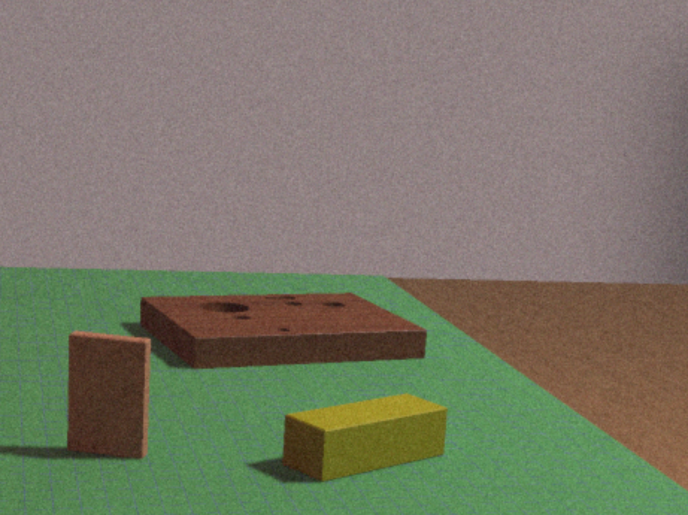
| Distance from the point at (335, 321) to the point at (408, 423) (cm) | 24.8 |
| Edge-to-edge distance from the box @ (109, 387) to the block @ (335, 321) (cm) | 17.6 |
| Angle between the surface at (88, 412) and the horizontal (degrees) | 90 |
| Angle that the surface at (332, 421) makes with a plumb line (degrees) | 88 |
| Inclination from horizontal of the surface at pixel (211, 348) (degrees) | 90 |
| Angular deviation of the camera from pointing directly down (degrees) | 81 |
